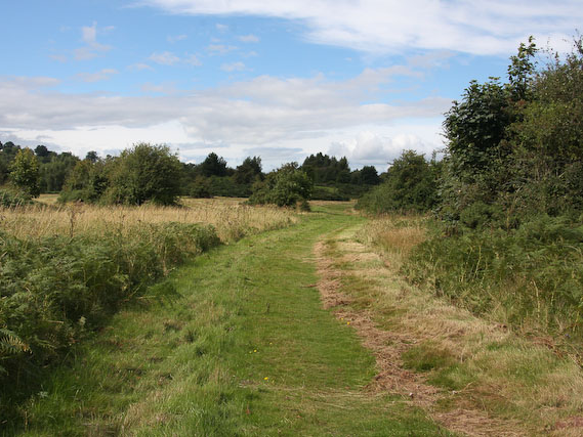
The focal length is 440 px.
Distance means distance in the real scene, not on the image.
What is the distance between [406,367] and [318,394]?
1.64 m

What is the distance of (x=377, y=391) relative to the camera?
5.58 meters

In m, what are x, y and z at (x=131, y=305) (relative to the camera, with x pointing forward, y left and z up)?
(8.45, 3.10, -1.69)

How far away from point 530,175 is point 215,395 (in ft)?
36.8

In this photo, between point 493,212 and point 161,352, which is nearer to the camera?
point 161,352

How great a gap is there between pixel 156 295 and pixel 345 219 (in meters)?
31.5

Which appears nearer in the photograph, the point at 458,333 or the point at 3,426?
the point at 3,426

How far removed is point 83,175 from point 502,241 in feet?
205

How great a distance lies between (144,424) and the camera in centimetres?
424

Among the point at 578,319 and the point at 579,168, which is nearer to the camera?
the point at 578,319

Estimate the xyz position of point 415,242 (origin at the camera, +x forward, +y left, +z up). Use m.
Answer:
(13.92, -3.87, -0.74)

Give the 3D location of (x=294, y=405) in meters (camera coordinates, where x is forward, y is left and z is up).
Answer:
(4.97, -0.03, -2.11)

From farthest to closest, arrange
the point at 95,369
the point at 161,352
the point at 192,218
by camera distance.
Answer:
the point at 192,218
the point at 161,352
the point at 95,369

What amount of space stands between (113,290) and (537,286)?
307 inches

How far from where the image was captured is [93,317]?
7.49 m

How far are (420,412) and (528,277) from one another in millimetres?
4515

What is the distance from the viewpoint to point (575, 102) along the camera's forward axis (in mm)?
11748

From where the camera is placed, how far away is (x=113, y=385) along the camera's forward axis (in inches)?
202

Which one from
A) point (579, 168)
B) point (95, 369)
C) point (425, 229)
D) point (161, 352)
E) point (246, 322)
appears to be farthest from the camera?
point (425, 229)

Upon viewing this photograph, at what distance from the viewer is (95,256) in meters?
8.42

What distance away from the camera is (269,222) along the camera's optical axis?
26.6m

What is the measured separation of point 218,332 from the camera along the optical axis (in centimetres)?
724

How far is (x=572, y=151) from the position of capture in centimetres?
1175
